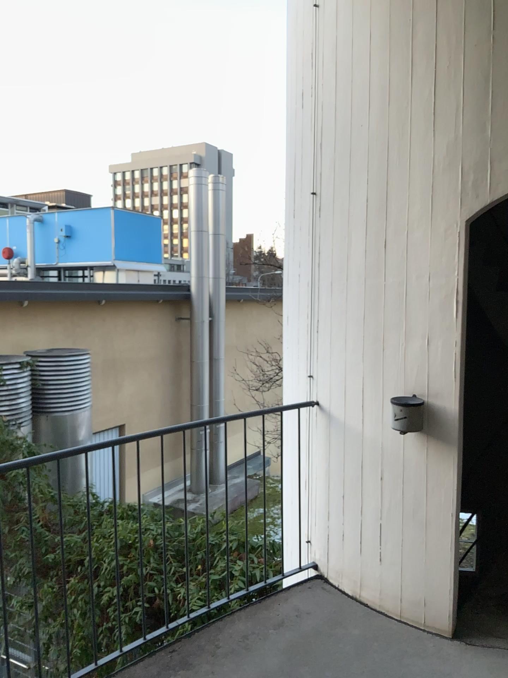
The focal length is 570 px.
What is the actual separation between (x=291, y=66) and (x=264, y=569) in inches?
116

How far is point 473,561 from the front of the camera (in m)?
3.55

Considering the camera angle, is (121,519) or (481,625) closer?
(121,519)

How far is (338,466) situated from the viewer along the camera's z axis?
123 inches

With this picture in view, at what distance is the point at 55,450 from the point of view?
7.46 ft

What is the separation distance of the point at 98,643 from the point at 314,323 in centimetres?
195

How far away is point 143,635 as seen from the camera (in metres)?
2.61

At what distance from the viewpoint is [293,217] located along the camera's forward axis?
356cm

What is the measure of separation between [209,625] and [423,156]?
8.20ft

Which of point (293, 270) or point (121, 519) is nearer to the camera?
point (121, 519)

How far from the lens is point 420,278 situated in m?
2.72

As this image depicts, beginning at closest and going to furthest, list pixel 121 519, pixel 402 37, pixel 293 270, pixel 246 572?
pixel 121 519, pixel 402 37, pixel 246 572, pixel 293 270

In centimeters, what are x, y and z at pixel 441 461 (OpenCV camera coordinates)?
(91, 62, 273)

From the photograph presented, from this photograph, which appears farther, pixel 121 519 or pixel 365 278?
pixel 365 278

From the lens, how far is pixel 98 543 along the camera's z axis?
245cm

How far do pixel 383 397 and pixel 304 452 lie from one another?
74cm

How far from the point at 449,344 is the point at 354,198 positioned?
0.91 meters

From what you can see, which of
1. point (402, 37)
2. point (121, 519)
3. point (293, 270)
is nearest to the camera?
point (121, 519)

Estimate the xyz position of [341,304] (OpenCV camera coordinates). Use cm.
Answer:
(48, -15, 308)

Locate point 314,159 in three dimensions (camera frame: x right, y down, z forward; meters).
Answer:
(0.36, -1.00, 3.28)

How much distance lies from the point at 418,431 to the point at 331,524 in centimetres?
84

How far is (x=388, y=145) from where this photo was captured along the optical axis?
2793mm

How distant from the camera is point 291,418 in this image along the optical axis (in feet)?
11.6
